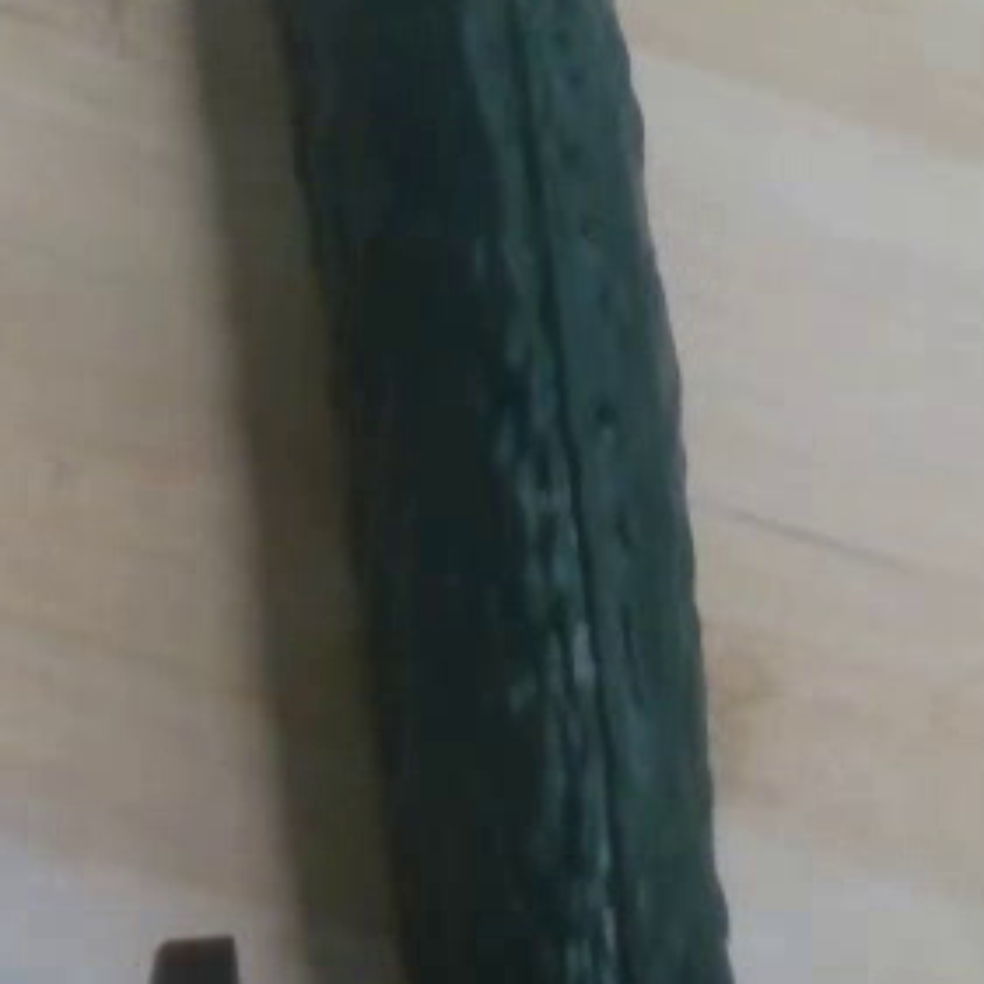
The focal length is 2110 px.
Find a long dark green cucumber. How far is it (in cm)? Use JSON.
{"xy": [467, 124], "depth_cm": 22.8}
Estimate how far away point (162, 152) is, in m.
0.260
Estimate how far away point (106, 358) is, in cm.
25.4
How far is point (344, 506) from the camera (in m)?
0.258
